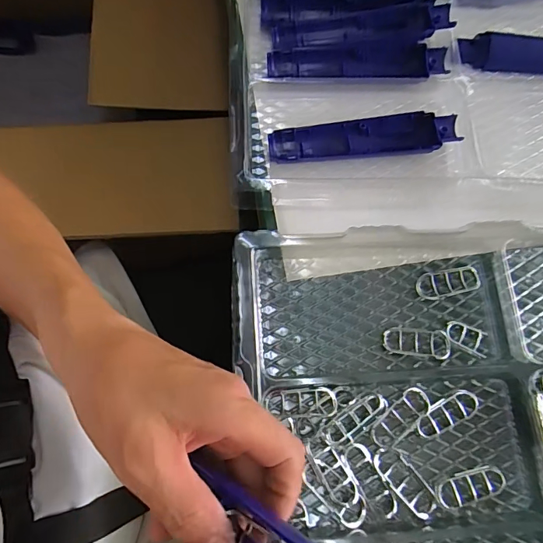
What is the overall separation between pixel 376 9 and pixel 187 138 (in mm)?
275

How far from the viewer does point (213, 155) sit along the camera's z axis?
0.597 m

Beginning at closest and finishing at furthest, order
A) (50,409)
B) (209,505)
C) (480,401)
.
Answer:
(209,505), (50,409), (480,401)

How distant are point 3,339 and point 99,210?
0.364 m

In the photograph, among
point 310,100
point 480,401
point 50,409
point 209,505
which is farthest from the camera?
point 310,100

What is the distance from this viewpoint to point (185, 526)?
0.647ft

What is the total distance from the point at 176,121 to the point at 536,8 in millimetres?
419

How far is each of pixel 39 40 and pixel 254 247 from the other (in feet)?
2.367

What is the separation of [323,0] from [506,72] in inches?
7.61

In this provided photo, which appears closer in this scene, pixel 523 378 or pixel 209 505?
pixel 209 505

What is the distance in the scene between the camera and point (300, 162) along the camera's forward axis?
0.379 m

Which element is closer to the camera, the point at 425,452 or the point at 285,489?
the point at 285,489

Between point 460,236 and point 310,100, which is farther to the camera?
point 310,100

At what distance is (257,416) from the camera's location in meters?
0.220

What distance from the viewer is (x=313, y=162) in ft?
1.249

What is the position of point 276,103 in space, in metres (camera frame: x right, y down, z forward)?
(0.005, -0.158, 0.409)

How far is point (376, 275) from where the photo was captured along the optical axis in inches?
14.21

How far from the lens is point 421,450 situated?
1.067ft

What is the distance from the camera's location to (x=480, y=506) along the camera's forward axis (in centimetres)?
31.3

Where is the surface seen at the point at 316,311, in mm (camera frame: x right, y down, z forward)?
(36, 32, 351)

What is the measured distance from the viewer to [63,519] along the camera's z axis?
0.940 ft

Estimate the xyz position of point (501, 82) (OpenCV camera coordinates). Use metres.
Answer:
(0.225, -0.184, 0.423)

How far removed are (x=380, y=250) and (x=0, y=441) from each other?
0.302m
